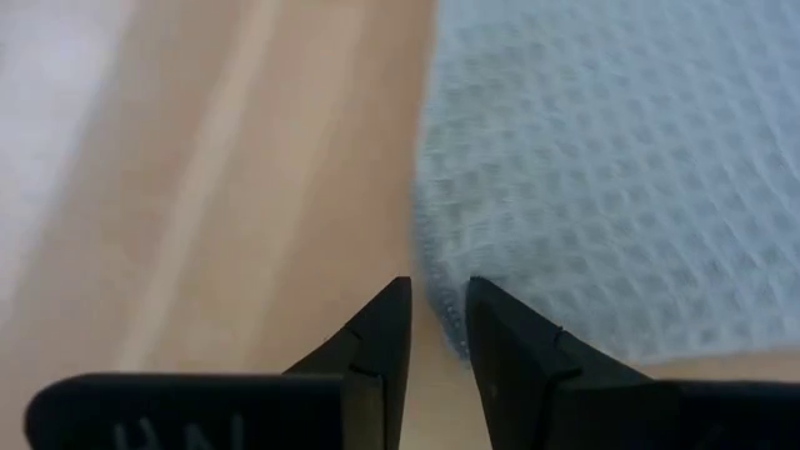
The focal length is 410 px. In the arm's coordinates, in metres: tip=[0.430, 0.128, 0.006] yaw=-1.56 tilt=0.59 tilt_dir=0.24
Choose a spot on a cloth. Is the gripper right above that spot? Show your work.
Cloth: at (606, 186)
Where the gripper would land: (442, 300)
Gap right in the image ≈ 0.047 m
Gap up in the image ≈ 0.031 m
Image right, in the arm's axes = (cos(yaw), sin(yaw)) = (cos(-1.56), sin(-1.56)) = (0.011, -1.000)
Image up, in the arm's axes = (-sin(yaw), cos(yaw)) = (1.000, 0.011)
Move = gap right × image right + gap up × image up = 0.047 × (0.011, -1.000) + 0.031 × (1.000, 0.011) = (0.032, -0.047) m
Target = tip + move = (0.430, 0.128) + (0.032, -0.047) = (0.462, 0.081) m
Length of the move = √(0.032² + (-0.047)²) = 0.057 m
Lined up (within 0.02 m)? 0.057 ≥ 0.02, so no
